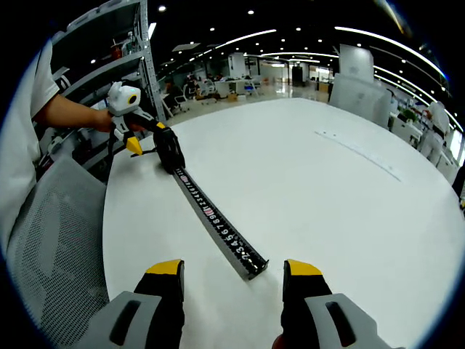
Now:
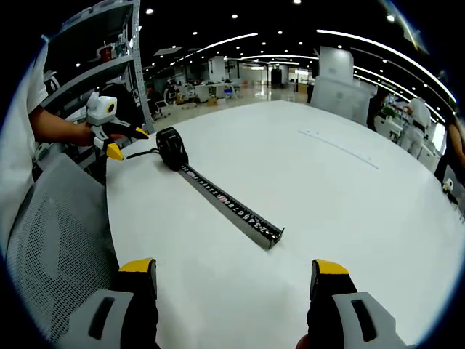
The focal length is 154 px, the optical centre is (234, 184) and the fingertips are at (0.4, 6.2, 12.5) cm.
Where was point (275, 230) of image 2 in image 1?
[259, 259]
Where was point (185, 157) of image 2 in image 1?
[181, 159]
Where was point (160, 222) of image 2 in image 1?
[145, 231]
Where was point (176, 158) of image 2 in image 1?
[173, 160]
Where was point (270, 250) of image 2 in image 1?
[250, 281]
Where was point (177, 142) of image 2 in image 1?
[171, 144]
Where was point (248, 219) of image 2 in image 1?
[231, 240]
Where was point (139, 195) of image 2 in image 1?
[131, 199]
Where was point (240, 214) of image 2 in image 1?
[223, 234]
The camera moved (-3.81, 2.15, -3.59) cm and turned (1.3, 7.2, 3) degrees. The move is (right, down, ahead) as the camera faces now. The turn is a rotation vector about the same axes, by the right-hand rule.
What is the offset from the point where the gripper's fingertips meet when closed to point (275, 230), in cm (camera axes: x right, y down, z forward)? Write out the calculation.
Same point in image 1: (259, 259)
Lens distortion: small
With the camera's turn undone = (259, 259) rotated by (-1.3, -7.2, -3) degrees = (244, 261)
Disparity in x = 244 - 275 = -31 px
Pixels from centre = 244 - 234 = 10 px
Depth = (focal length × move right - pixels from centre × move ahead) / disparity = (154 × (-3.81) - 10 × (-3.59)) / (-31) = (-586.74 - (-35.9)) / (-31) = -550.84 / (-31) = 17.8 cm
Right of the camera ≈ 5.0 cm
Down from the camera ≈ 5.6 cm
Offset = (right, down, depth) - fingertips = (5.0, 5.6, 17.8) - (0.4, 6.2, 12.5) = (4.6, -0.6, 5.3) cm
Between the fingers? no
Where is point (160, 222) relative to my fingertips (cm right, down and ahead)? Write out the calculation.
Same point in image 1: (145, 231)
Lens distortion: too large to triangulate
Depth by eye ≈ 20.0 cm
Right of the camera ≈ -10.7 cm
Down from the camera ≈ 5.6 cm
Offset = (right, down, depth) - fingertips = (-10.7, 5.6, 20.0) - (0.4, 6.2, 12.5) = (-11.1, -0.6, 7.5) cm
Between the fingers? no
